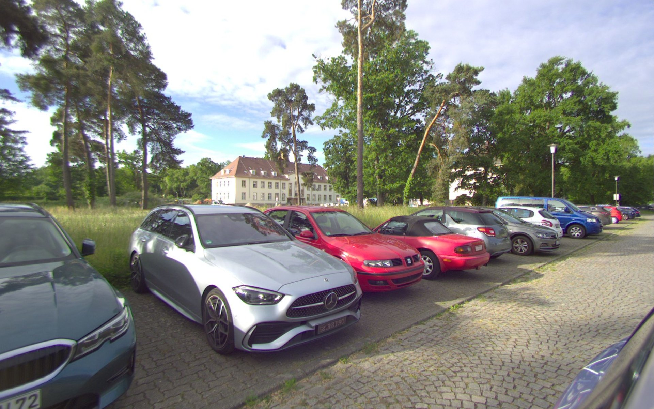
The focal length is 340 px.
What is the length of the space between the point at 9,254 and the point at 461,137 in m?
48.9

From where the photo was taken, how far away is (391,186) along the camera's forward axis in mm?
48200

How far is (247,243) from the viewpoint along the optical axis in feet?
14.6

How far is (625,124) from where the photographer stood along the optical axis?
78.4m

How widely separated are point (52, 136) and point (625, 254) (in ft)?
178

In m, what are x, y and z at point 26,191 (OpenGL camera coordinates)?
(-69.10, 2.18, -78.83)

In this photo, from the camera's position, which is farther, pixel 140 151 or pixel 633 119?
pixel 633 119

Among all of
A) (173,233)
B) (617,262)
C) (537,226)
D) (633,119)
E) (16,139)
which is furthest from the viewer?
(633,119)

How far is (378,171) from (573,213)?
32.2 metres

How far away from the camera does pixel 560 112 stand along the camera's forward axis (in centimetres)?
5622

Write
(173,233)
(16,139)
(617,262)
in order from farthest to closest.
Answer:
(16,139) > (617,262) > (173,233)

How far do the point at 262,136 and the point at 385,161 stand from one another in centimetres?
2108

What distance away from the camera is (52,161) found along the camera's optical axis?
1670 inches

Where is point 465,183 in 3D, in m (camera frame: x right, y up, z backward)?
(22.67, 2.65, -53.79)

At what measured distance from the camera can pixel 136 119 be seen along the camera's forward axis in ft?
131

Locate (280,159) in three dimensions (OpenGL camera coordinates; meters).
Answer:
(-7.35, 6.91, -59.12)

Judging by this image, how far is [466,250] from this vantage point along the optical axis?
6.71 metres

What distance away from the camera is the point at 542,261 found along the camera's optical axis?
9108 millimetres

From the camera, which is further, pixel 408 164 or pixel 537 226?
pixel 408 164

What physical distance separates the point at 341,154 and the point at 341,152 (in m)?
2.01

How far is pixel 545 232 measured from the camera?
10.5 m

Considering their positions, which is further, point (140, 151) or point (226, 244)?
point (140, 151)

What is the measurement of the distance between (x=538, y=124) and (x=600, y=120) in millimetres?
14908
